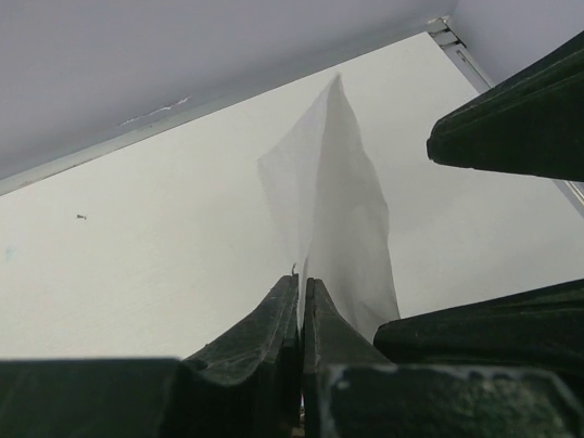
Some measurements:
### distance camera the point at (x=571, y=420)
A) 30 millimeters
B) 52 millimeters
A

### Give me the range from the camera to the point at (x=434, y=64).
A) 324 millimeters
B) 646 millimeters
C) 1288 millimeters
B

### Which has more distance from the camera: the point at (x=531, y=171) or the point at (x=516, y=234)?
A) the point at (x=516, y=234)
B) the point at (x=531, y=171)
A

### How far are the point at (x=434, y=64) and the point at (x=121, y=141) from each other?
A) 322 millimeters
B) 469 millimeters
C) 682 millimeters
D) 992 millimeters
B

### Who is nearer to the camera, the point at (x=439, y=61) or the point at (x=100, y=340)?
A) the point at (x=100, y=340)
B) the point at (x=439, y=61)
A

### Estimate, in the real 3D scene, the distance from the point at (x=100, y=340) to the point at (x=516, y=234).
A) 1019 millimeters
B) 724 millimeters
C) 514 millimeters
C

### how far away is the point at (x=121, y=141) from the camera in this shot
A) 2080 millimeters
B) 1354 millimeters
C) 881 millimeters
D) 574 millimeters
D

